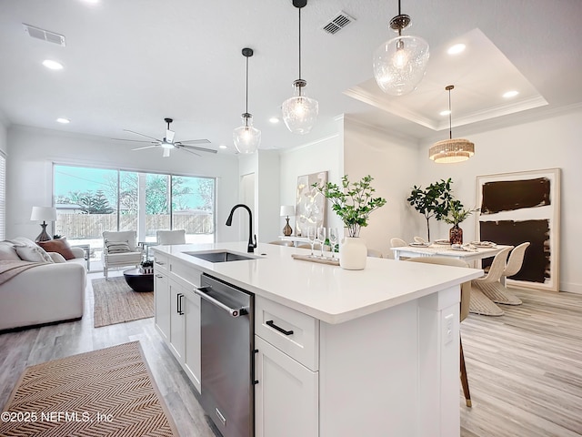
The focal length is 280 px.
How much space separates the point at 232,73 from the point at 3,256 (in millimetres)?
3332

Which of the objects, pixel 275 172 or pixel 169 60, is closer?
pixel 169 60

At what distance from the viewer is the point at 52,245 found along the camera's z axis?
15.9ft

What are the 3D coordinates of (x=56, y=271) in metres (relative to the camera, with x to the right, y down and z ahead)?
(-2.58, 0.59, 3.10)

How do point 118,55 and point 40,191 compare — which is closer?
point 118,55

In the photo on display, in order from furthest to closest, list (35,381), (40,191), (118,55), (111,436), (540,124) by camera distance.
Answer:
(40,191), (540,124), (118,55), (35,381), (111,436)

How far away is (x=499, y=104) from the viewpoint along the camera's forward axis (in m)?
4.59

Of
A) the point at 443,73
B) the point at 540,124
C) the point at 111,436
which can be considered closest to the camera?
the point at 111,436

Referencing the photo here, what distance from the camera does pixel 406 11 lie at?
228cm

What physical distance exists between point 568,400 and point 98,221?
755cm

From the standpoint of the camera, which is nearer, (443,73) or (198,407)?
(198,407)

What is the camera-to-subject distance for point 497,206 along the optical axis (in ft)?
16.5

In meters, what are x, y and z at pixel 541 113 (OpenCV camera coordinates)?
(4.06, -1.70, 4.55)

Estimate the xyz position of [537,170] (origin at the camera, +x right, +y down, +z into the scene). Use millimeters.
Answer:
(4078, -789, 4641)

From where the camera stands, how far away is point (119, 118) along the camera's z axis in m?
4.77

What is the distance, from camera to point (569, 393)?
187 cm

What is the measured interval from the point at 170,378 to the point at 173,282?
0.70 metres

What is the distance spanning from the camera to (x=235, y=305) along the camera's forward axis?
1313 mm

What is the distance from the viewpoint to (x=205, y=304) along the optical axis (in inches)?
62.9

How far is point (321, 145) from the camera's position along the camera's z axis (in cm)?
604

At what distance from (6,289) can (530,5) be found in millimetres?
5368

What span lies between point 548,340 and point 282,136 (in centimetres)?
497

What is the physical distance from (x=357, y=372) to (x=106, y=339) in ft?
9.16
